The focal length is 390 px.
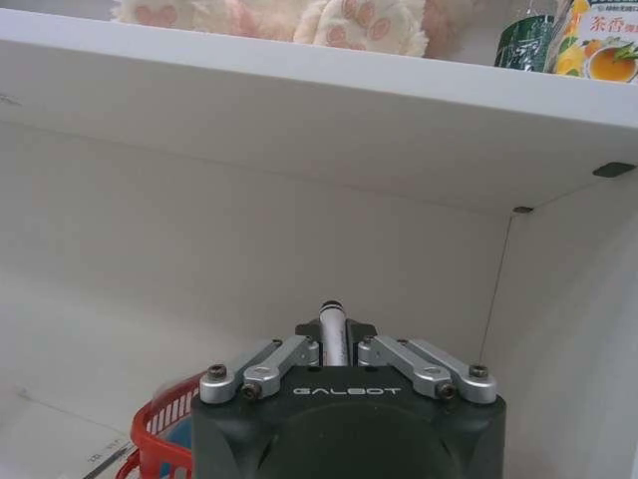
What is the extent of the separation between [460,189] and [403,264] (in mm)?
113

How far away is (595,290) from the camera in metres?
0.20

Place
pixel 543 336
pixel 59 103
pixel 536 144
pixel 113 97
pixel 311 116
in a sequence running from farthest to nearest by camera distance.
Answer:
pixel 59 103 → pixel 113 97 → pixel 543 336 → pixel 311 116 → pixel 536 144

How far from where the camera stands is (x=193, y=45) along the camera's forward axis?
0.624ft

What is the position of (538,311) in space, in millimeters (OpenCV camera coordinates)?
(153, 47, 265)

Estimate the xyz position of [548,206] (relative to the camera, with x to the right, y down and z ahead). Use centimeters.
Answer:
(17.5, -2.8, 28.9)

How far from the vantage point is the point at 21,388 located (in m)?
0.47

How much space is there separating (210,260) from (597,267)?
13.93 inches

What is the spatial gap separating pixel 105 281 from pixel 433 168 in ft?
1.30

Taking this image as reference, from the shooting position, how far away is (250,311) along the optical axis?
42.6 centimetres

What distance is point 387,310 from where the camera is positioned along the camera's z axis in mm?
399

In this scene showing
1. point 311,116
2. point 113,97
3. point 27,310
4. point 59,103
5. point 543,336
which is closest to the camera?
point 311,116

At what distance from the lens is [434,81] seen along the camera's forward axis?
0.549 ft

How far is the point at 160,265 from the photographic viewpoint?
450mm

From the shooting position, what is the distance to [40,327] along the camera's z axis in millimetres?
477

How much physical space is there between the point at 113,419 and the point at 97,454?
91 millimetres

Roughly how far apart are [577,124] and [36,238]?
562 mm

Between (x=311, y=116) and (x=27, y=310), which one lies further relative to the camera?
(x=27, y=310)

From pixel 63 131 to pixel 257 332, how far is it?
13.54 inches

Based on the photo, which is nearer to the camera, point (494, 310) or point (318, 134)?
point (318, 134)

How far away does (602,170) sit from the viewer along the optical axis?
200mm

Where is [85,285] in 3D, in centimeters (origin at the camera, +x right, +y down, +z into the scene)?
(-27.5, 5.1, 46.8)
